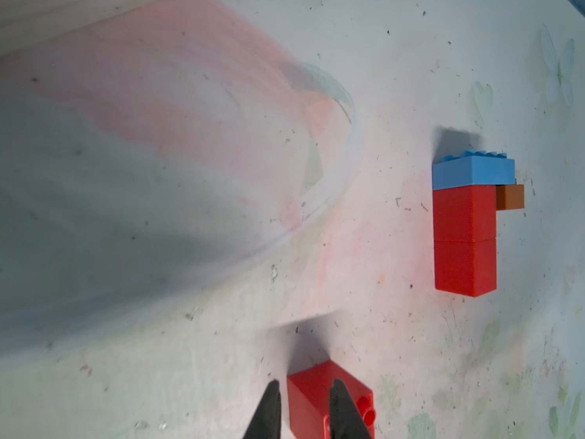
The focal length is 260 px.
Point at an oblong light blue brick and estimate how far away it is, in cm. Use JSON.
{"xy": [475, 170], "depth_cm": 18.8}
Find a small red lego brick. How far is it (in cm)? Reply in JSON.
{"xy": [464, 260], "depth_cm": 19.6}
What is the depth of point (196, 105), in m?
0.125
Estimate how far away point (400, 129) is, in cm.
19.2
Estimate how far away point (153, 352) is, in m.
0.119
